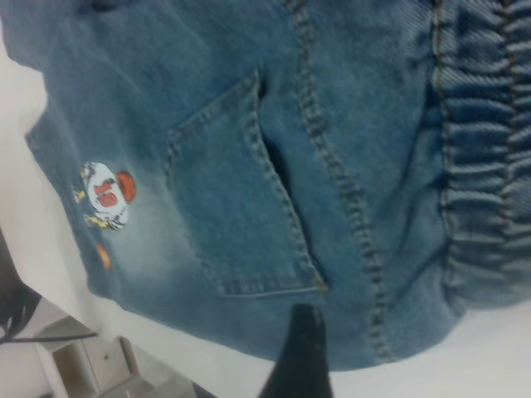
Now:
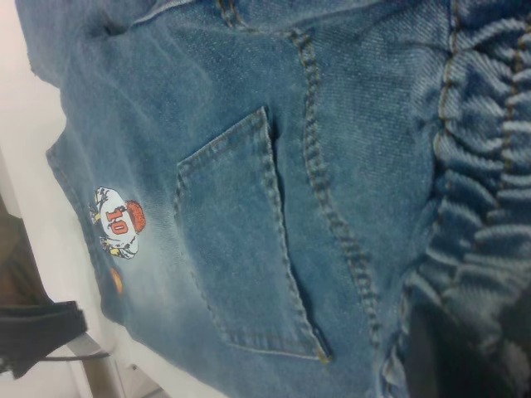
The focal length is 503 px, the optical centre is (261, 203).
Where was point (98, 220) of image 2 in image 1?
[83, 197]
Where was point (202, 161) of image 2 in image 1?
[195, 126]
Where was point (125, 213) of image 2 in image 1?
[114, 185]
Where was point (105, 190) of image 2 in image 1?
[93, 164]
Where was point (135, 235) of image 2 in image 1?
[125, 206]
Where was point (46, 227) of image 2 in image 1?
[23, 211]
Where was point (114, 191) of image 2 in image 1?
[102, 164]
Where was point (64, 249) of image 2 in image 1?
[43, 231]
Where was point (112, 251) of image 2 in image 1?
[101, 224]
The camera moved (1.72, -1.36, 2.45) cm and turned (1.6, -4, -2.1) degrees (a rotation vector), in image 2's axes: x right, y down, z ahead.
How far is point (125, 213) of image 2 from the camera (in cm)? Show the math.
Match in image 1: (114, 185)
Lens distortion: small
With the camera's turn undone = (114, 185) rotated by (-1.6, 4, 2.1) degrees = (152, 195)
Shift in x = 152 - 125 = 27 px
Pixels from centre = 152 - 261 = -109 px
Depth = (focal length * move right - pixels from centre * move ahead) / shift = (503 * 1.72 - (-109) * 2.45) / 27 = (865.16 - (-267.05)) / 27 = 1132.21 / 27 = 41.9 cm
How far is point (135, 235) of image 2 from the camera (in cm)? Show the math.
Match in image 1: (125, 206)
Lens distortion: small
With the camera's turn undone = (125, 206) rotated by (-1.6, 4, 2.1) degrees = (162, 216)
Shift in x = 162 - 135 = 27 px
Pixels from centre = 162 - 261 = -99 px
Depth = (focal length * move right - pixels from centre * move ahead) / shift = (503 * 1.72 - (-99) * 2.45) / 27 = (865.16 - (-242.55)) / 27 = 1107.71 / 27 = 41.0 cm
